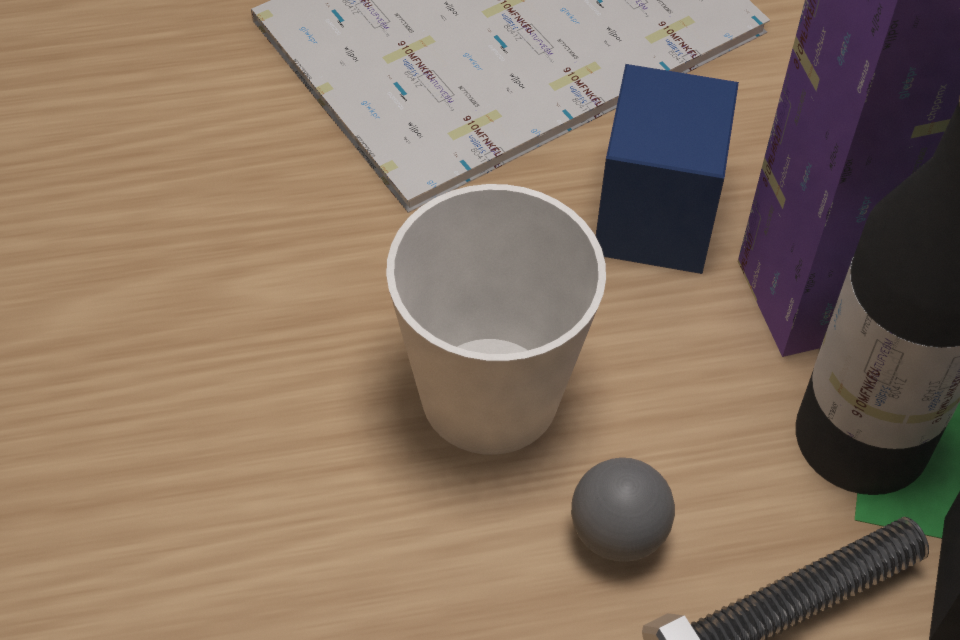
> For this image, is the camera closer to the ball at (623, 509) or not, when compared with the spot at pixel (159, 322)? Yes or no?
yes
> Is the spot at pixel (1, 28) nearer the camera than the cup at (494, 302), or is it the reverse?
the cup at (494, 302)
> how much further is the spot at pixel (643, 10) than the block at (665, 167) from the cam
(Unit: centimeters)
about 14.3 centimeters
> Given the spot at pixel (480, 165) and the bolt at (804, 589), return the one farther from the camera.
the spot at pixel (480, 165)
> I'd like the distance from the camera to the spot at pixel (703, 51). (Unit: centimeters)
about 82.3 centimeters
